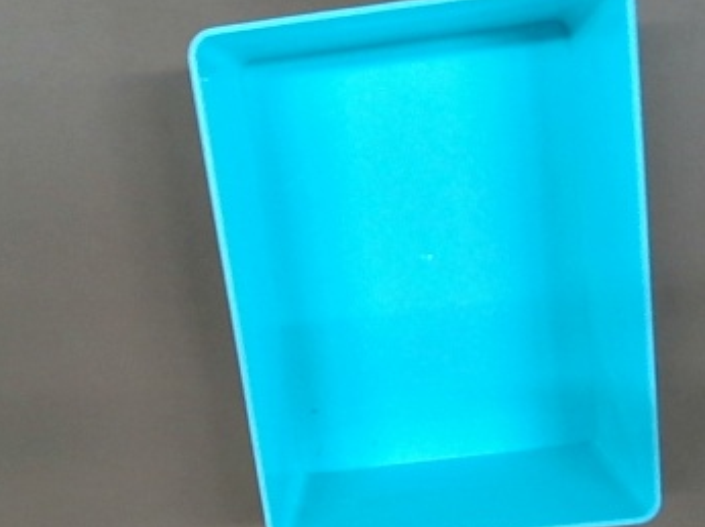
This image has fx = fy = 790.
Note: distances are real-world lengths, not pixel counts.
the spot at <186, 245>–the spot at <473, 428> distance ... 24 centimetres
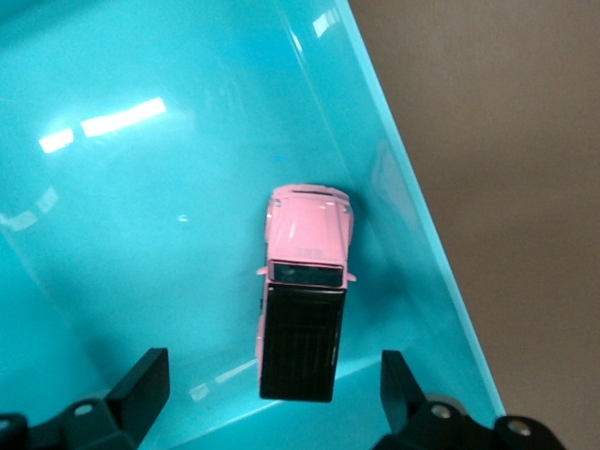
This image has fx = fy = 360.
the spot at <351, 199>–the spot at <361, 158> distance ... 3 centimetres
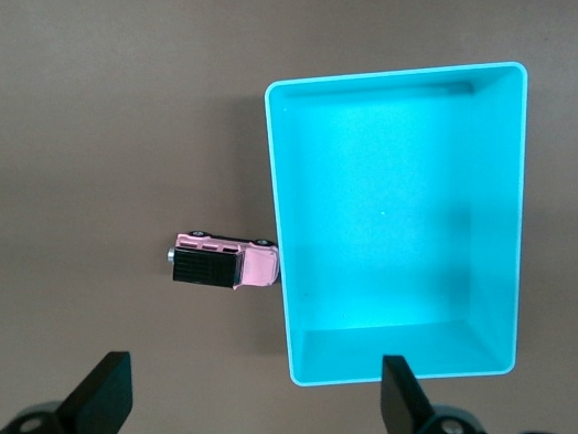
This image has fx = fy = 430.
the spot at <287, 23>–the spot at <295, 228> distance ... 24 centimetres
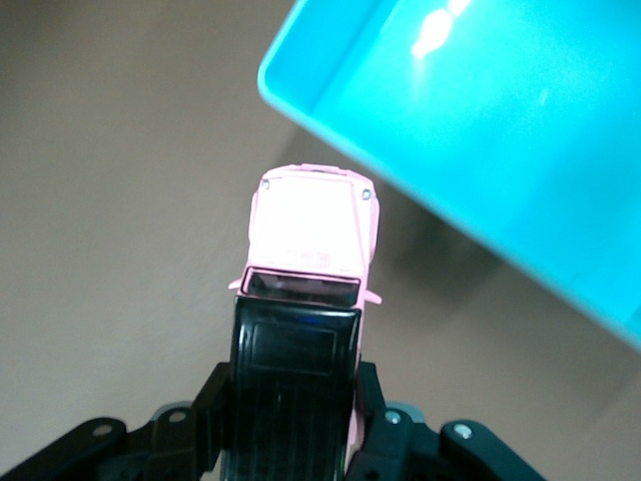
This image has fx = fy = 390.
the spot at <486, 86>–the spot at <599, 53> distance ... 8 centimetres
